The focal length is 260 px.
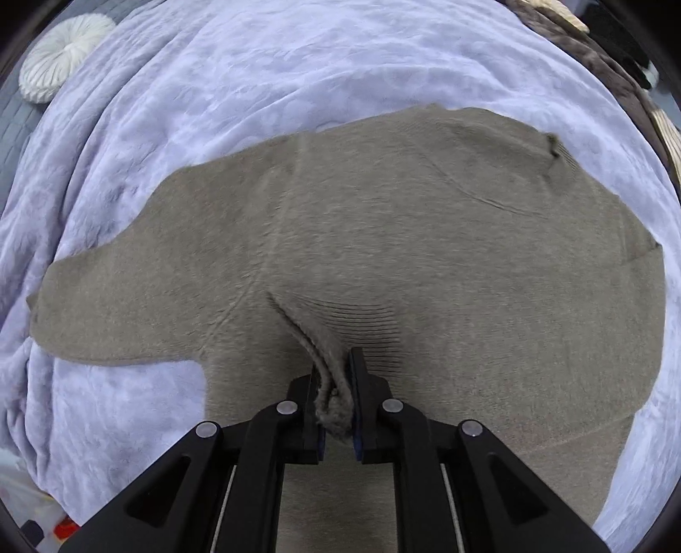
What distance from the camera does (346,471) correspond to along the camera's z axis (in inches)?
5.43

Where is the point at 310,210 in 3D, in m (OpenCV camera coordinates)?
(-0.015, -0.053, 0.167)

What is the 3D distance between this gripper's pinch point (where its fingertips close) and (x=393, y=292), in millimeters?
54

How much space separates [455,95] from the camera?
160 millimetres

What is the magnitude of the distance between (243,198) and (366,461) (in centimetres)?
17.7

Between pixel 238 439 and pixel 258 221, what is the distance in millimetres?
141

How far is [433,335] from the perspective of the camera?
14.5 cm

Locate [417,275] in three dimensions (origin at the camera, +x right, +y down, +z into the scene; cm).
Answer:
(5.0, -0.9, 15.1)

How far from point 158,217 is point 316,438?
20.4cm

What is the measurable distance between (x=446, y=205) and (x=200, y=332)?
183mm

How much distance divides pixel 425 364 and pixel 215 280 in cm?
14.5

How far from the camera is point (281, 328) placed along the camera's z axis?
0.16 m

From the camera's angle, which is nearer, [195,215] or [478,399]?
[478,399]

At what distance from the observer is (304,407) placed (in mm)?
81

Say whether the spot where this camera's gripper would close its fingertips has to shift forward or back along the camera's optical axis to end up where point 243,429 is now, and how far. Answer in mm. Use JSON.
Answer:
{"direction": "back", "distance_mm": 59}

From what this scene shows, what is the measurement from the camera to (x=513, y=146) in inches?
5.61

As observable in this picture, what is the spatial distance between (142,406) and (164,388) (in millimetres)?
38

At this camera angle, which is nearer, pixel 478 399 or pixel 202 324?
pixel 478 399

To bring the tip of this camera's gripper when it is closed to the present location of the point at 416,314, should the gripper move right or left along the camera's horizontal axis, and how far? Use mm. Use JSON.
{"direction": "right", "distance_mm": 47}

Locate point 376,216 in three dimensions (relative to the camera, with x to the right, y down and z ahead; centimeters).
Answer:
(2.7, -4.7, 15.9)

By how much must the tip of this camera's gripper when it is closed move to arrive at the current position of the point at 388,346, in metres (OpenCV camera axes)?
(0.031, -0.004, 0.018)

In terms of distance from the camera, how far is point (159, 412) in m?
0.16

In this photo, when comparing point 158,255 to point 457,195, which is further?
point 158,255

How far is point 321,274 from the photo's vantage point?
15.9 centimetres

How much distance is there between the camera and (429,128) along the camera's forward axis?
15.2 centimetres
